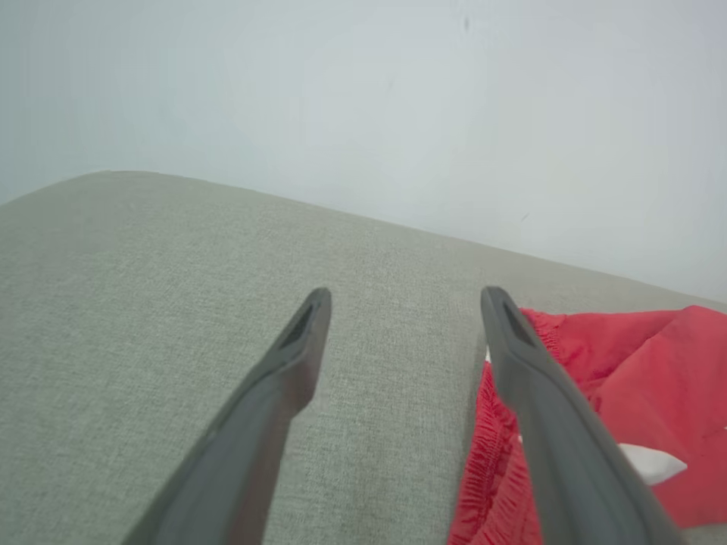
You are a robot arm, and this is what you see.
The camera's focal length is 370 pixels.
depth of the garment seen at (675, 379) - 0.194 m
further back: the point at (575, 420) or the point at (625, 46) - the point at (625, 46)
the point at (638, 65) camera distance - 0.482 m
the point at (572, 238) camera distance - 0.620 m
